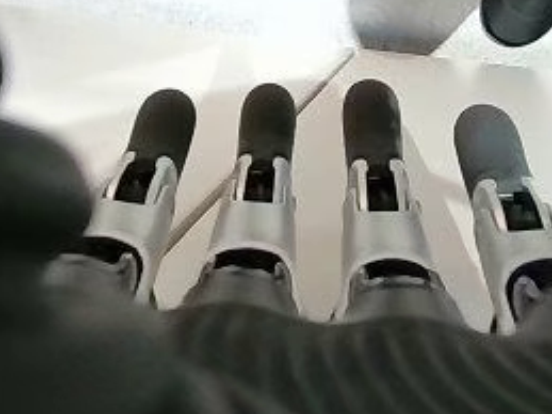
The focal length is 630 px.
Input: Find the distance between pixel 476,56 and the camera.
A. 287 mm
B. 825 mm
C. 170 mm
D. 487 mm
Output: D. 487 mm
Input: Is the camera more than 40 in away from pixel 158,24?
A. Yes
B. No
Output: B. No
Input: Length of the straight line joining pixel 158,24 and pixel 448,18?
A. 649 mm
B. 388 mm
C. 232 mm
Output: C. 232 mm
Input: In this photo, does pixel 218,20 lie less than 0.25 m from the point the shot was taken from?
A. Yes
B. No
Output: B. No
